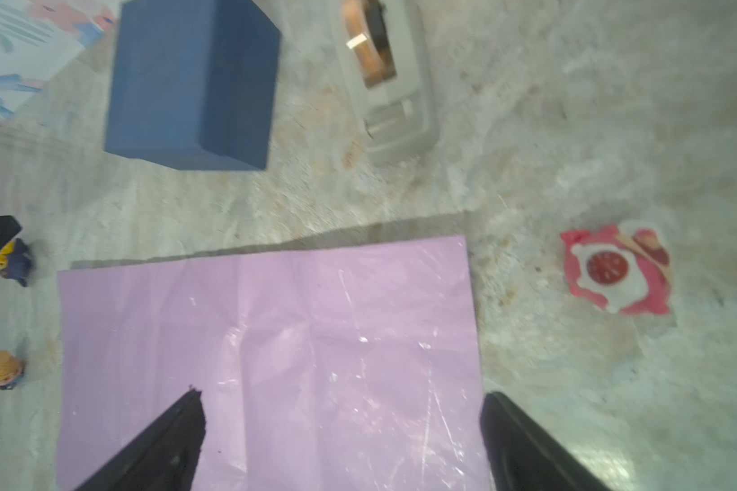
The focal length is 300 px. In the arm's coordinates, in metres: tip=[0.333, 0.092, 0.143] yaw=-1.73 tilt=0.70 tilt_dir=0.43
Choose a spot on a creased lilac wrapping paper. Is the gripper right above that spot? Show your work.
Creased lilac wrapping paper: pixel (323, 345)
Going straight down, the gripper lands at: (430, 331)
Error right in the picture ≈ -0.088 m
Error up in the picture ≈ -0.017 m
Picture right, in the arm's axes = (cos(yaw), sin(yaw)) = (cos(-1.73), sin(-1.73)) = (-0.159, -0.987)
Picture up, in the arm's axes = (-sin(yaw), cos(yaw)) = (0.987, -0.159)
Move = error right · picture right + error up · picture up = -0.088 · (-0.159, -0.987) + (-0.017) · (0.987, -0.159) = (-0.003, 0.090) m
New position = tip + move = (0.333, 0.092) + (-0.003, 0.090) = (0.330, 0.182) m
Length of the move = √((-0.003)² + 0.090²) = 0.090 m
Lined up (within 0.02 m)? 0.090 ≥ 0.02, so no
